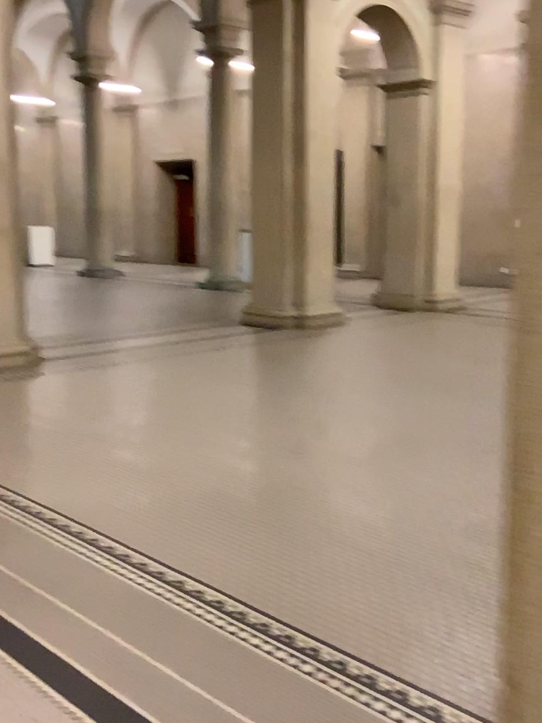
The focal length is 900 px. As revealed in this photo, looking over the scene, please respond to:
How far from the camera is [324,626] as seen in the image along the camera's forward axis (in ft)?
10.6

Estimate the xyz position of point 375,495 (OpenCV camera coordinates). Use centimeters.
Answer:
(53, 68, 461)

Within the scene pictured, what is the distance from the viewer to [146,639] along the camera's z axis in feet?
10.4

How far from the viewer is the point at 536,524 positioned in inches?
36.3

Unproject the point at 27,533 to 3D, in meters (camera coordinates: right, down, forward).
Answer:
(-1.12, 0.79, 4.14)

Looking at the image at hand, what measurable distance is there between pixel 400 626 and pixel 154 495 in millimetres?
1774

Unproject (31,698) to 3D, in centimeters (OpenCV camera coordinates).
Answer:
(-73, 103, 278)

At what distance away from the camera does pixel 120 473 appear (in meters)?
4.92

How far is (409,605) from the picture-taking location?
339 cm

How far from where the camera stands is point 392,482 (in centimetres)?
478

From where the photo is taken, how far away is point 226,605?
342 cm

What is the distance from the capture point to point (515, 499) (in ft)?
3.12

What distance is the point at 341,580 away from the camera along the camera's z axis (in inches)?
143
